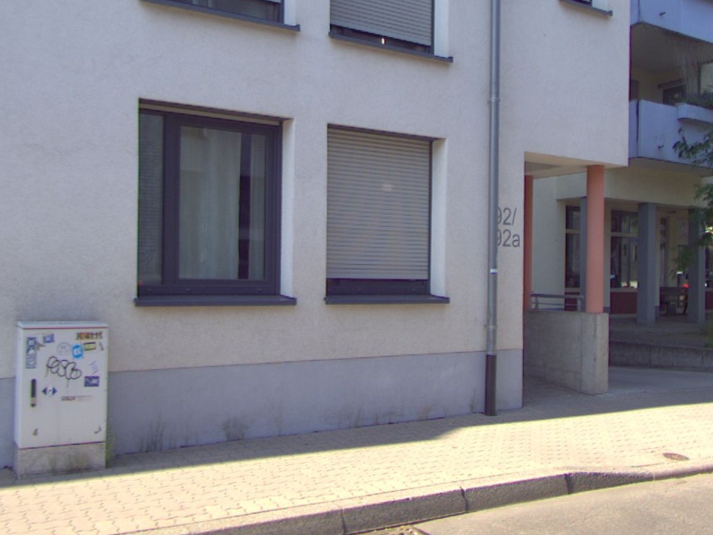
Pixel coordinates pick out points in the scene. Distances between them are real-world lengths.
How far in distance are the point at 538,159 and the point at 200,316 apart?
206 inches

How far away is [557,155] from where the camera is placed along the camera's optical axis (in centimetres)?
875

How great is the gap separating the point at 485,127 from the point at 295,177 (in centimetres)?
229

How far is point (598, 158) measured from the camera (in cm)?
894

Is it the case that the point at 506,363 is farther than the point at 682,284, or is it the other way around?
the point at 682,284

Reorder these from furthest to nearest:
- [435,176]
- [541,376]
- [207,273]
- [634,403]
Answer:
[541,376]
[634,403]
[435,176]
[207,273]

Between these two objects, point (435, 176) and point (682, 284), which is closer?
point (435, 176)

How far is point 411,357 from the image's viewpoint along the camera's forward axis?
7.11m

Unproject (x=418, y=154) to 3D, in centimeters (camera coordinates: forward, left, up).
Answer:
(750, -63, 112)

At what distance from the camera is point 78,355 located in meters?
5.06

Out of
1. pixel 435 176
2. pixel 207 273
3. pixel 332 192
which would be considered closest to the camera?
pixel 207 273

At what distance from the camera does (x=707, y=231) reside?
16992 mm

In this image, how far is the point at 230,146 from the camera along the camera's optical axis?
21.6ft

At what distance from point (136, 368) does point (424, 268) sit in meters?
3.15

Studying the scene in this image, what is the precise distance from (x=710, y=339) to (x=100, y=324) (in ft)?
39.1

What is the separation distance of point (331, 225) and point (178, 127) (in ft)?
5.46

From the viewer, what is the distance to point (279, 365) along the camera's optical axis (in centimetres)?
631

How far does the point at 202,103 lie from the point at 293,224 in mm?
1261

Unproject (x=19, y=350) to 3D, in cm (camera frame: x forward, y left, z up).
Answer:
(485, 232, -55)

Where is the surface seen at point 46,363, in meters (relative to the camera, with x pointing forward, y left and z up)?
(4.94, 2.17, -0.64)

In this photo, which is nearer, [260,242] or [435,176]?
[260,242]

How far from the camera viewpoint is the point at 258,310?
6209 millimetres

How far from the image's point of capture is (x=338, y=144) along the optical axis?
6.92 meters
